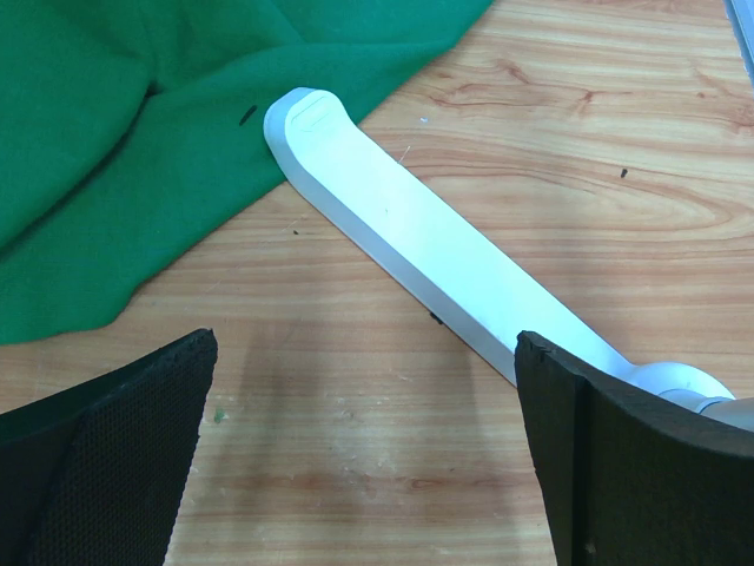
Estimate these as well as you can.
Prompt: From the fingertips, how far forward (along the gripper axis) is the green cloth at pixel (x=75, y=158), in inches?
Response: 2.3 inches.

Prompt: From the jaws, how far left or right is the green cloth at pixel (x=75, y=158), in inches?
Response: 3.9 inches left.

